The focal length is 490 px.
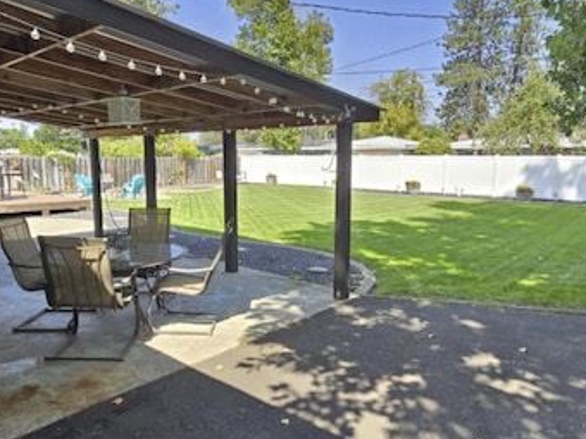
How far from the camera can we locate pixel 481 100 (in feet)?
90.2

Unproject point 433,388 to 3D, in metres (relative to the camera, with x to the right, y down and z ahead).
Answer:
(0.92, 1.12, 3.26)

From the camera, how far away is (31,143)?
21560mm

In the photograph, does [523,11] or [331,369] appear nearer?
[331,369]

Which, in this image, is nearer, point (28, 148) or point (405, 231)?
point (405, 231)

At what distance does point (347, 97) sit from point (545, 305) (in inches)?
117

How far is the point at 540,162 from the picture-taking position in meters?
16.6

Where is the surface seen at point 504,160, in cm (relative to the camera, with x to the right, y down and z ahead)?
(723, -200, 1719)

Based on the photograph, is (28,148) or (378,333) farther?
(28,148)

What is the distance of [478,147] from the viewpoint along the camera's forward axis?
891 inches

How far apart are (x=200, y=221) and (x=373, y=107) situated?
7.06 m

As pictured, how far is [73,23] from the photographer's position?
113 inches

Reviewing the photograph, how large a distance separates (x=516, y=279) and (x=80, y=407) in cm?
521

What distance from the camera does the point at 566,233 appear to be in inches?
384

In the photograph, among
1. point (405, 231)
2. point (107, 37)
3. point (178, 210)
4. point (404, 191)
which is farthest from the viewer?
point (404, 191)

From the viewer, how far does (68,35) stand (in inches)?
119

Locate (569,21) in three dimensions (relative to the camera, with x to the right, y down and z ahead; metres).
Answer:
(2.75, -1.97, 5.04)

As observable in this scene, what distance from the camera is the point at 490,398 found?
314cm

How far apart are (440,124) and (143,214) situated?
26.8 m

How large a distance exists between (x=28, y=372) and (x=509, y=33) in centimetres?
2846

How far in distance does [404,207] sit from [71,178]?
456 inches

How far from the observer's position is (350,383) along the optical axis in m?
3.31

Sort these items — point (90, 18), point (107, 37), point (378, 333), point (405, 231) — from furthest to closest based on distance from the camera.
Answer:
point (405, 231) > point (378, 333) > point (107, 37) > point (90, 18)
